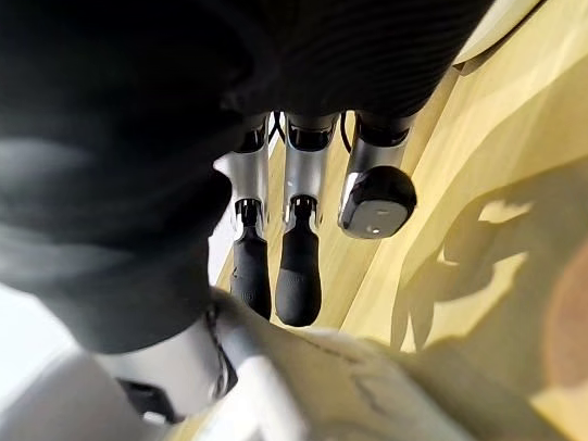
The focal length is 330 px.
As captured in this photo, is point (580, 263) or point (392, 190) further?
point (392, 190)

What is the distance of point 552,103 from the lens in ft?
0.300

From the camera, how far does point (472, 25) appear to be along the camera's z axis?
0.217 ft

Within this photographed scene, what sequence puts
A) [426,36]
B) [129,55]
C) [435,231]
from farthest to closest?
[435,231] → [426,36] → [129,55]

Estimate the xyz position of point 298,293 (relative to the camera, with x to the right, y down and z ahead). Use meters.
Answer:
(0.002, 0.031, 0.133)

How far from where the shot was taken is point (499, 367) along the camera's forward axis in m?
0.069

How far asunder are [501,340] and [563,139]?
0.050 m

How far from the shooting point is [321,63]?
6.9 centimetres

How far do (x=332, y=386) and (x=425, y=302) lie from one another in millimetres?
64

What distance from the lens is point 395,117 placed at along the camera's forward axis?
0.092m

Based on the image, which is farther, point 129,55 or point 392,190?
point 392,190

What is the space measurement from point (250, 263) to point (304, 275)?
0.078 feet

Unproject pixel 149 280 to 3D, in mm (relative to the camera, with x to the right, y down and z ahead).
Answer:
(-25, 11, 55)

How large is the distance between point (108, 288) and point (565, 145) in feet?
0.334

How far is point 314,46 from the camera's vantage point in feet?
0.212

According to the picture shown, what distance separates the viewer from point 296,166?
0.141 meters

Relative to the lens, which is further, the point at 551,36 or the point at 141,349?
the point at 551,36

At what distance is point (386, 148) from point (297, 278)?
0.063 metres

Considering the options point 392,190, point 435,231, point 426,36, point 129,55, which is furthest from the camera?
point 435,231

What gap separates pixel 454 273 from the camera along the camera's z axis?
106 millimetres

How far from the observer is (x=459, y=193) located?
0.131m

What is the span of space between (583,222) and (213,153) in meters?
0.070

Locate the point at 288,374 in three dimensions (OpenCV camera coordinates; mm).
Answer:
(-1, 32, 65)
